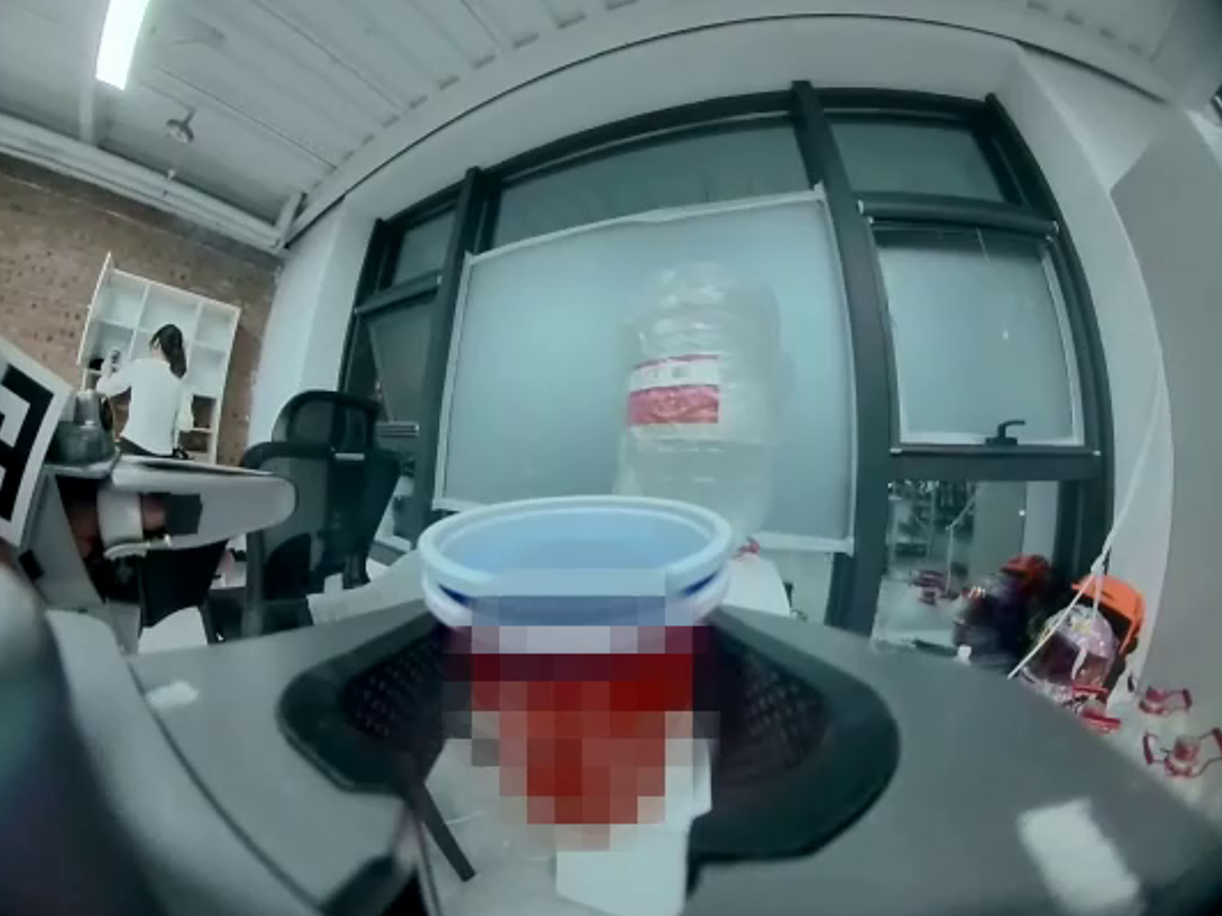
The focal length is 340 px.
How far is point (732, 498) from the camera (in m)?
0.46
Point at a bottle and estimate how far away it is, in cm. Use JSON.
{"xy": [705, 390], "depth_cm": 45.9}
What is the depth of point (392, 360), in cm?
185.8
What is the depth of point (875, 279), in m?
0.79
